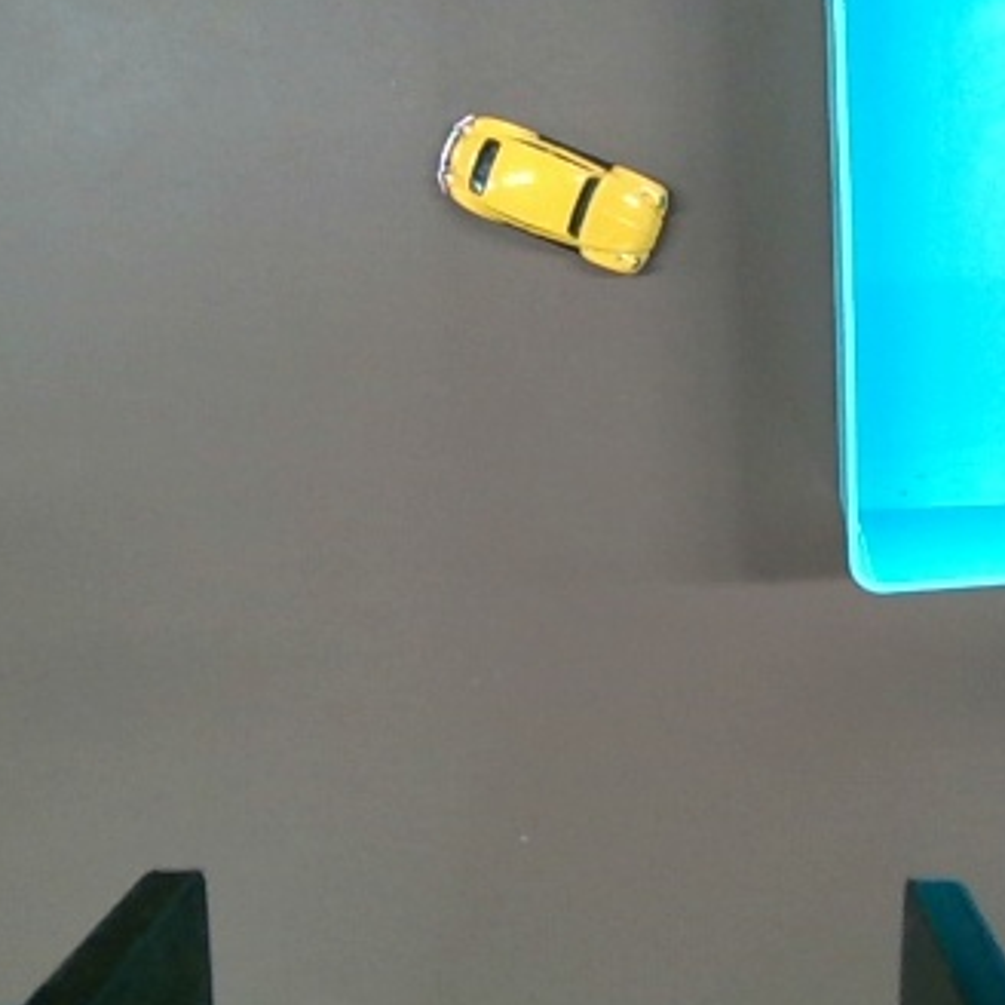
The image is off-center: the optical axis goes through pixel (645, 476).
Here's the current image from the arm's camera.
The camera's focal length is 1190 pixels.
Along the camera axes (x right, y down, z forward), how far is the yellow beetle car from the camera in each direction? Give signed values in inches. (-2.3, -5.5, 21.8)
